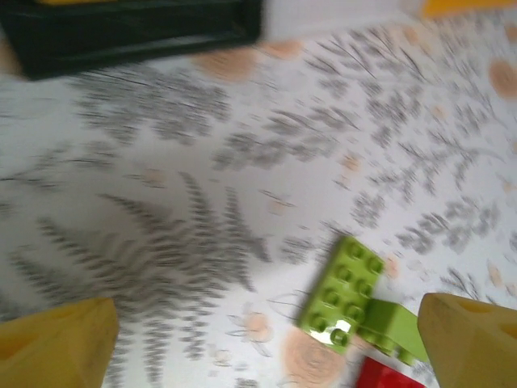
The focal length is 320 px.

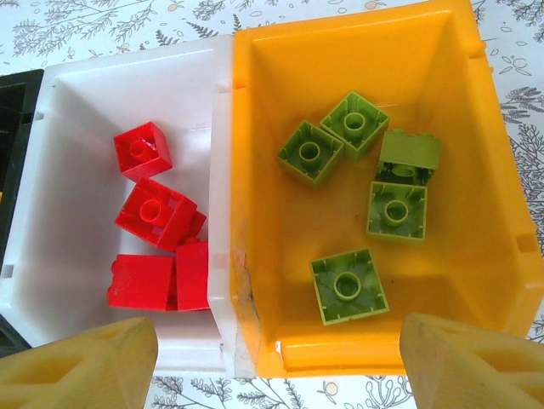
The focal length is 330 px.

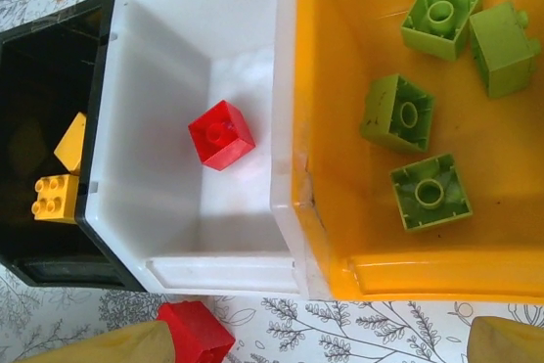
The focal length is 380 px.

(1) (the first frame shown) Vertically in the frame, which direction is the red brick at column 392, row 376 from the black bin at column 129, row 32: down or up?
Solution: down
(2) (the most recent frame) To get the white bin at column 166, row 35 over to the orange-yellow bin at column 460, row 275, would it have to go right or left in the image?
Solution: right
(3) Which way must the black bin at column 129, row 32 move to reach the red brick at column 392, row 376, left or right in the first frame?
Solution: right
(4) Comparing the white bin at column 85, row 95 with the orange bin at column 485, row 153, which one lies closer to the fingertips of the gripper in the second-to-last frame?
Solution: the orange bin
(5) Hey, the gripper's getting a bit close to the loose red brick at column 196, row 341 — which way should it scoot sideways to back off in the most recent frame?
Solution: right
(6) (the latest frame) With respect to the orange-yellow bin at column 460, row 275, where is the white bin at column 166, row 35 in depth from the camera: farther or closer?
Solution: farther
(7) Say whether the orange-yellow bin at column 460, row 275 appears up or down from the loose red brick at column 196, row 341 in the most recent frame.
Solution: up
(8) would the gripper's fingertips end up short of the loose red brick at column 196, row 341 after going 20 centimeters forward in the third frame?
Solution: no
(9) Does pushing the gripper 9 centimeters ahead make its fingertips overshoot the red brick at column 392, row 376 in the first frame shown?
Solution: yes
